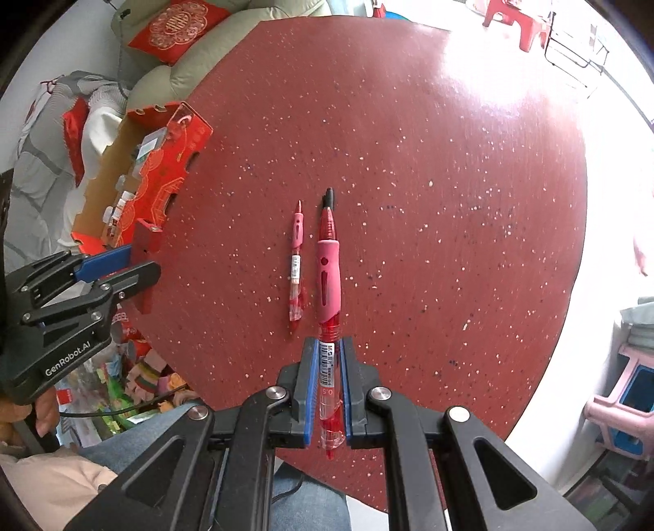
From where the picture was taken, the red gel pen near (329,270) is about 120 mm away.
From where the picture was taken, the surface at (360,271) is about 254 mm away.
From where the picture was taken, the surface at (367,83) is about 274 mm away.
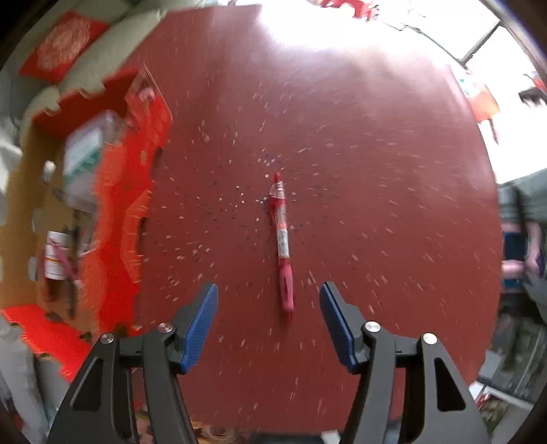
From where the picture was taken, the red pen near (281,239) is about 167 mm away.
From where the picture was taken, the surface at (344,213) is about 175 mm away.
From where the picture was taken, the surface at (168,271) is about 164 mm away.
